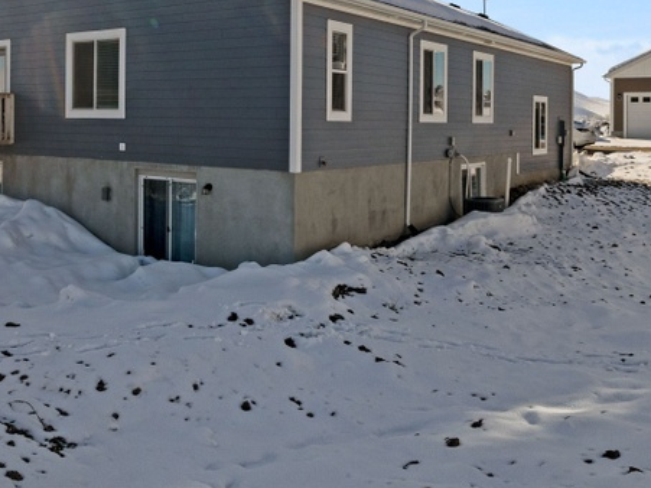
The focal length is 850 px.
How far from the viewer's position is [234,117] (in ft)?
49.0

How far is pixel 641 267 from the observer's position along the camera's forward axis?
16.7 m

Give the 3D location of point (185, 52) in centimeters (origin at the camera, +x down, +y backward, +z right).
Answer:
(-360, -1544, -263)

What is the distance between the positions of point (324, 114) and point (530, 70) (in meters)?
13.0

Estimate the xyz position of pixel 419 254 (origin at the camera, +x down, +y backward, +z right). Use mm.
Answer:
(162, -17060, 1804)

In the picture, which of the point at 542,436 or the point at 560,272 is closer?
the point at 542,436

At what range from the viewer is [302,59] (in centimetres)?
1427

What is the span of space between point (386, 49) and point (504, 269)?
5.02 meters

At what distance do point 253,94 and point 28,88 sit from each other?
6.63 meters

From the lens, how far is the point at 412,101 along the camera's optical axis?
726 inches

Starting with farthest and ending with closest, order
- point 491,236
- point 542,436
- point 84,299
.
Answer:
point 491,236
point 84,299
point 542,436

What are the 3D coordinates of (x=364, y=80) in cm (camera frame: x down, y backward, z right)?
(-323, -1648, 74)

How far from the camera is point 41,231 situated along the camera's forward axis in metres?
16.6

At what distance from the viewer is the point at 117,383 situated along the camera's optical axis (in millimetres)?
9119

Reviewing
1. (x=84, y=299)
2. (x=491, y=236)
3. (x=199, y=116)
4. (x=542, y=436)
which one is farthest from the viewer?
(x=491, y=236)

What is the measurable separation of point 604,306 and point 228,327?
600 cm

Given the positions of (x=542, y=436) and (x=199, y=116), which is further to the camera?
(x=199, y=116)

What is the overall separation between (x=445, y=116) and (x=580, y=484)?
14.1 meters

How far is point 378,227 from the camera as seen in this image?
56.6 feet

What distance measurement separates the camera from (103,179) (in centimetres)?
1710

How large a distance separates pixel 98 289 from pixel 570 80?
2095cm

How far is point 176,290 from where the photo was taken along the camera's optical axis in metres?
13.6

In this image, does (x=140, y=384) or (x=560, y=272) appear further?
(x=560, y=272)
